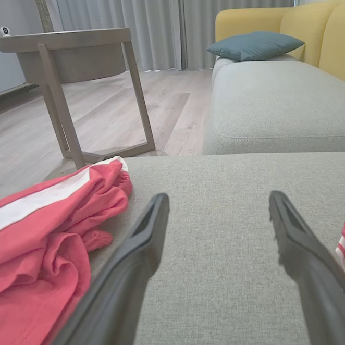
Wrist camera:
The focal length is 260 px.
Please give distance of the blue pillow at (255, 45) from the surface at (142, 107). -> Looks like 84.0 centimetres.
Estimate the distance that separates the surface at (292, 220) and the wooden side table at (67, 57). -> 97.9 centimetres or so.
Depth to the surface at (245, 219), please. -> 27.6 centimetres or so.
At what distance from the camera does the blue pillow at (255, 45) appear? -> Around 151.2 centimetres.
I want to know how far the wooden side table at (67, 57) is from the camera. -> I'd say 89.5 centimetres.
please estimate depth for the surface at (193, 105) -> 203.0 centimetres, roughly.
